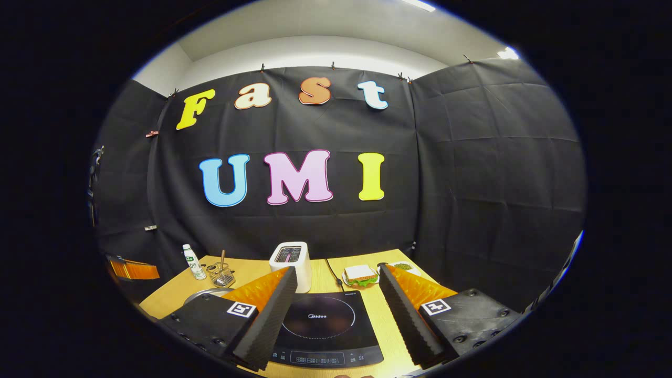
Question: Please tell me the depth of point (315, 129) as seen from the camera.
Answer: 93.6 cm

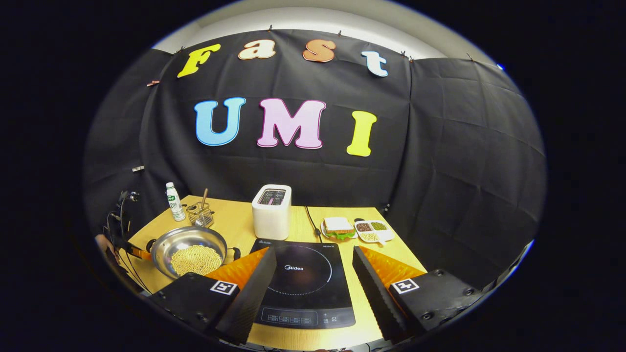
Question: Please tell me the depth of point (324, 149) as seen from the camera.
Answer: 90.1 cm

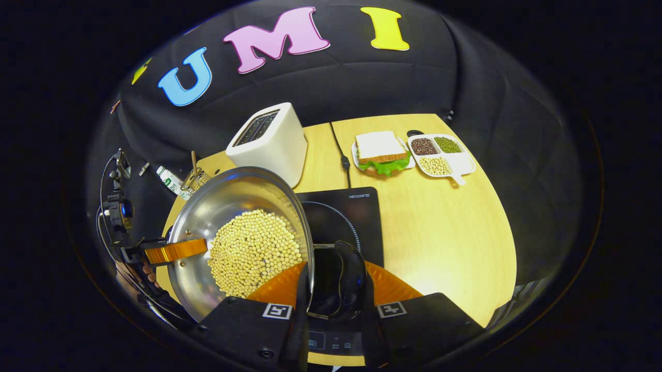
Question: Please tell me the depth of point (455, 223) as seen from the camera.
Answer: 24.6 cm

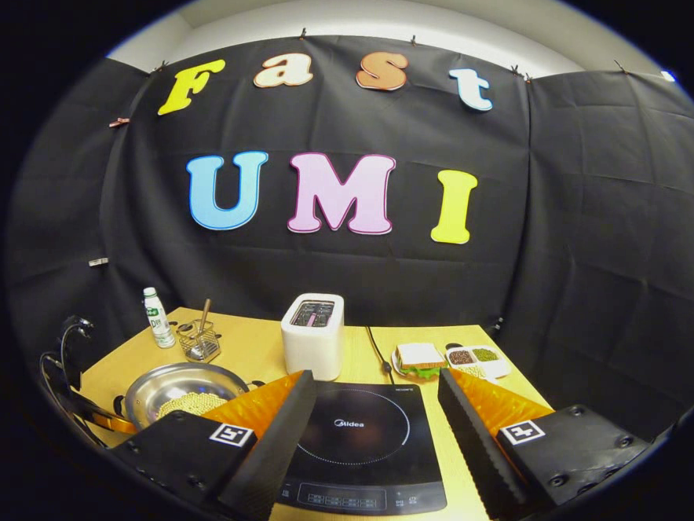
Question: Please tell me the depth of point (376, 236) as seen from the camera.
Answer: 90.3 cm

